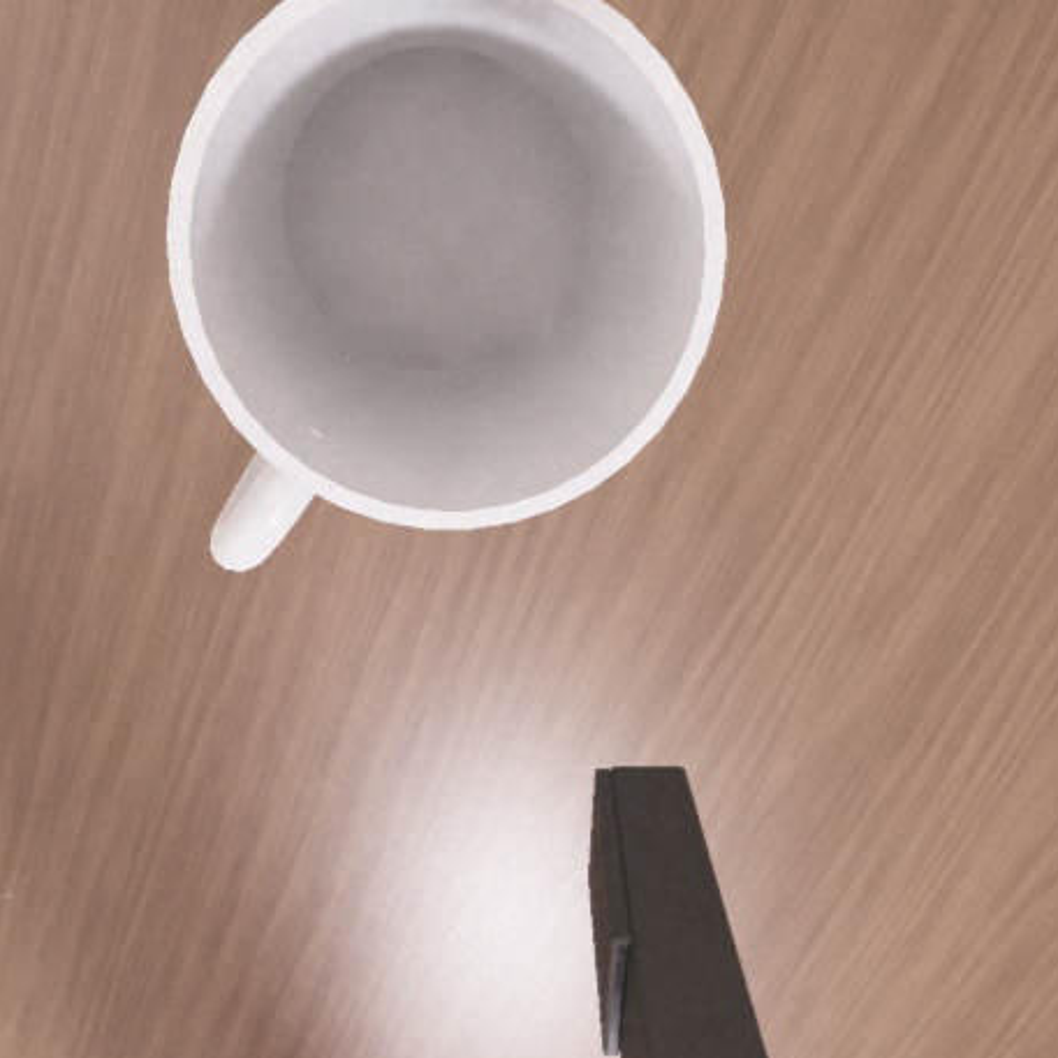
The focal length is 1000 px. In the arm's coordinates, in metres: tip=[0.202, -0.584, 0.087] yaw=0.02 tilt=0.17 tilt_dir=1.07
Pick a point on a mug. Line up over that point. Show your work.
Mug: at (441, 258)
Where the gripper would land: (340, 464)
Gap right in the image ≈ 0.028 m
Gap up in the image ≈ 0.053 m
Image right, in the arm's axes = (cos(yaw), sin(yaw)) = (cos(0.02), sin(0.02)) = (1.000, 0.020)
Image up, in the arm's axes = (-sin(yaw), cos(yaw)) = (-0.020, 1.000)
Move = gap right × image right + gap up × image up = 0.028 × (1.000, 0.020) + 0.053 × (-0.020, 1.000) = (0.027, 0.054) m
Goal = tip + move = (0.202, -0.584) + (0.027, 0.054) = (0.229, -0.530) m
Distance to move = √(0.027² + 0.054²) = 0.060 m
Lined up already (within 0.02 m)? 0.060 ≥ 0.02, so no
